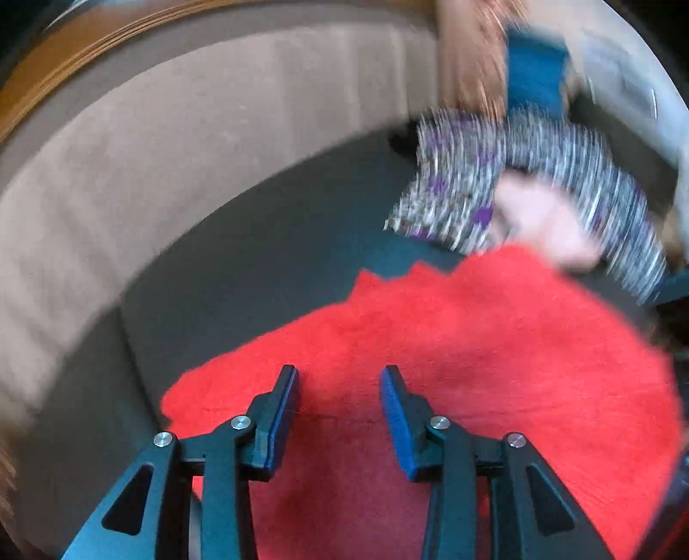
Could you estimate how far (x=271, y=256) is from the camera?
0.27 metres

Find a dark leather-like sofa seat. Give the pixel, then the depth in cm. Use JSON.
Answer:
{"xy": [267, 259], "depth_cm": 26.9}

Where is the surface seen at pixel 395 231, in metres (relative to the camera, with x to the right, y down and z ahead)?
(0.052, -0.049, 0.265)

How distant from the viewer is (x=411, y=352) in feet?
0.49

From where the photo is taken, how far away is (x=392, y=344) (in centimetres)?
15.3

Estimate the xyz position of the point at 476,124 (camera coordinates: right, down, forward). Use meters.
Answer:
(0.207, -0.248, 0.329)

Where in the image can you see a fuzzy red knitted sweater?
[474, 345]

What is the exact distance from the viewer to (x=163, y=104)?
24.0cm

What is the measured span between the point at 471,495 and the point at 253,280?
0.25 m

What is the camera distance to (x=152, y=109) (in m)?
0.23

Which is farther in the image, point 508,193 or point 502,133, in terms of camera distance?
point 502,133

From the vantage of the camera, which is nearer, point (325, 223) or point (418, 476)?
point (418, 476)

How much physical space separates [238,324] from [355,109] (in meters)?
0.50

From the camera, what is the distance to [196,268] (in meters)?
0.28

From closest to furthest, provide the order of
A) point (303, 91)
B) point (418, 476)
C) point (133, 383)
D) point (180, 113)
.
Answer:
point (418, 476) → point (133, 383) → point (180, 113) → point (303, 91)

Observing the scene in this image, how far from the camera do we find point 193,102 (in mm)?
271

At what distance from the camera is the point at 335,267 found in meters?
0.25

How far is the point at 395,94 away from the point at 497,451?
687 millimetres

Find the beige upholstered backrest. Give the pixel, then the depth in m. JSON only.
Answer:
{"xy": [193, 142], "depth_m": 0.309}

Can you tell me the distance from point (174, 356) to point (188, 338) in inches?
0.92
